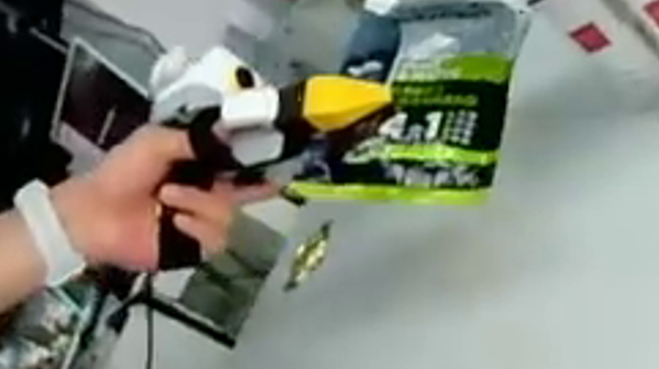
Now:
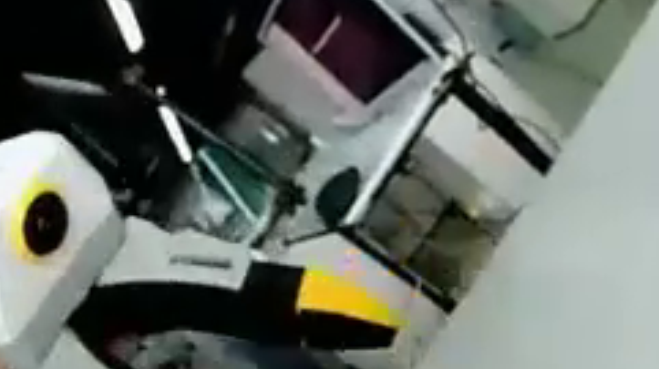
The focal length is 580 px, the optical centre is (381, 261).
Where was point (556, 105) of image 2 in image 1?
hidden
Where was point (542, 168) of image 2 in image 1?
hidden
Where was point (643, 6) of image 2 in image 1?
hidden
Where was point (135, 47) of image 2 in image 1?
out of view
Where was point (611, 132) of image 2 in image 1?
hidden
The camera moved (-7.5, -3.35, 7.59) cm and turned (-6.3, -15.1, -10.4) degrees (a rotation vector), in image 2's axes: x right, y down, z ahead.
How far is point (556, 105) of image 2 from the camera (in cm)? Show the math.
Same point in image 1: hidden, so can't triangulate
Depth by eye: about 281.2 cm
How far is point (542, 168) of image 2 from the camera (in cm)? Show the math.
Same point in image 1: hidden, so can't triangulate
Depth by eye: about 92.4 cm
